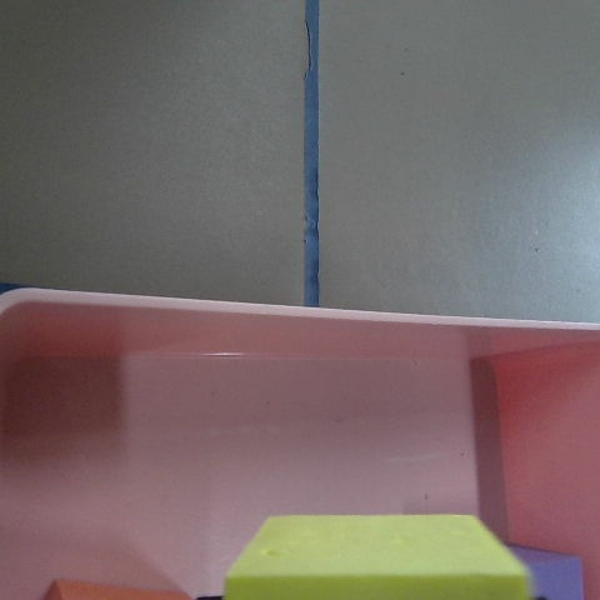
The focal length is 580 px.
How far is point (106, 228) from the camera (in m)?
0.295
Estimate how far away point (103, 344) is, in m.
0.256
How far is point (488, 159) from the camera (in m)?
0.450
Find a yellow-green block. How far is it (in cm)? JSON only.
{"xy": [395, 556], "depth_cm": 10.4}
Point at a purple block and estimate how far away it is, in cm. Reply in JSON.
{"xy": [556, 571], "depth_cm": 32.7}
